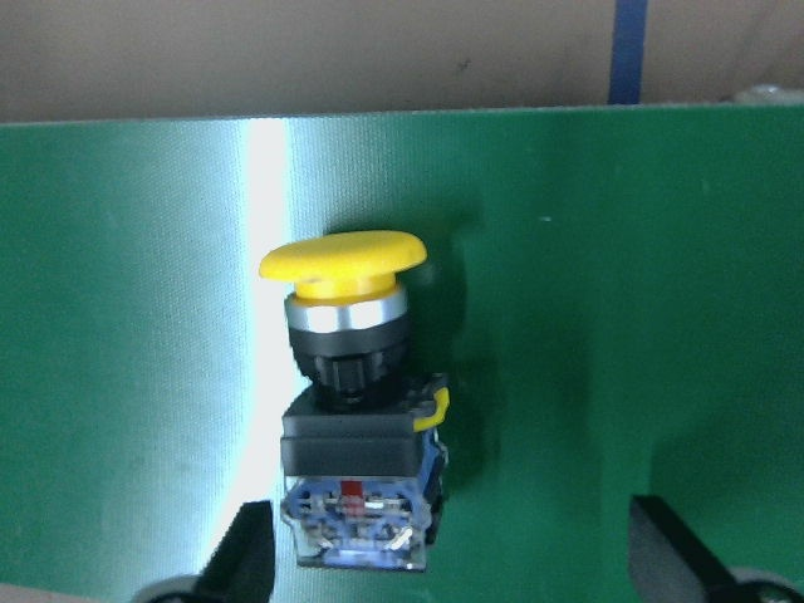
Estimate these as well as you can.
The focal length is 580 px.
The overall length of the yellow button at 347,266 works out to 3.8 centimetres.
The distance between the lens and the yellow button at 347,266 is 13.1 centimetres.
